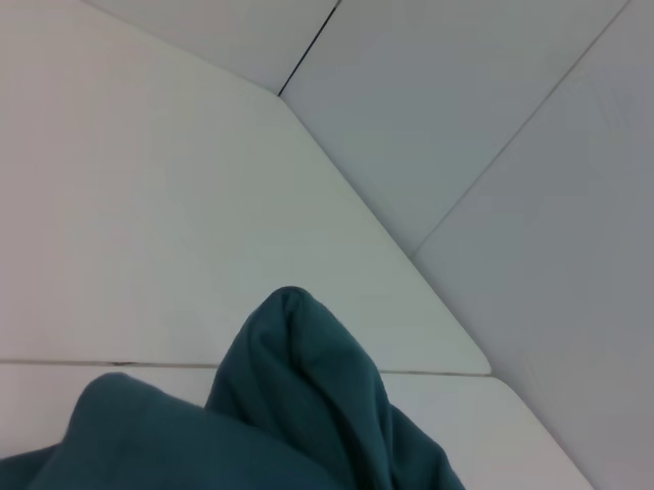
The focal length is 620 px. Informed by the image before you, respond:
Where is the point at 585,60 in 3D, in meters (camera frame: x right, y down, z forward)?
(0.300, -0.214, 0.713)

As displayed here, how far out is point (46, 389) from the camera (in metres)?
0.32

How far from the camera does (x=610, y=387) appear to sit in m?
0.64

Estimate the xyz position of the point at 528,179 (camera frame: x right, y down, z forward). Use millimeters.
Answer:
(245, -83, 737)

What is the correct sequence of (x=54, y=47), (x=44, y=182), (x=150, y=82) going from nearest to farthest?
(x=44, y=182) → (x=54, y=47) → (x=150, y=82)

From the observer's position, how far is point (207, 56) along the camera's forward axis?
3.082 feet

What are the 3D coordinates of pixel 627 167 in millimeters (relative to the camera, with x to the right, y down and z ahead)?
(323, -86, 661)

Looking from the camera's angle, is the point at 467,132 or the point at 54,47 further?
the point at 467,132

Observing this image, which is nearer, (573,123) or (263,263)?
(263,263)

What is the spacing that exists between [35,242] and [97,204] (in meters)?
0.08

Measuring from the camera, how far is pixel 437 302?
76.6 cm

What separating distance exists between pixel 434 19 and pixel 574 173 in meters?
0.31

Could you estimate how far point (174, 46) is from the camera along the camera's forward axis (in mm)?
900

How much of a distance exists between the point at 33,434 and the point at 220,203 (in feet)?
1.11

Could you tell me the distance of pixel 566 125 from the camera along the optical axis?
715mm

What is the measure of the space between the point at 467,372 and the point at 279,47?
602mm

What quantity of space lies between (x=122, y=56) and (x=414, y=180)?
15.81 inches

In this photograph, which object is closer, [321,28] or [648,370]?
[648,370]

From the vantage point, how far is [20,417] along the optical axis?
29.8 centimetres

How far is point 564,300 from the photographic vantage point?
68.5 cm

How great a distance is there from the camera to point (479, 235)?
2.522 ft

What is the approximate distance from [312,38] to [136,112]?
1.474 feet

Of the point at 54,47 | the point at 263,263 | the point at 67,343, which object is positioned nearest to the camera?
the point at 67,343
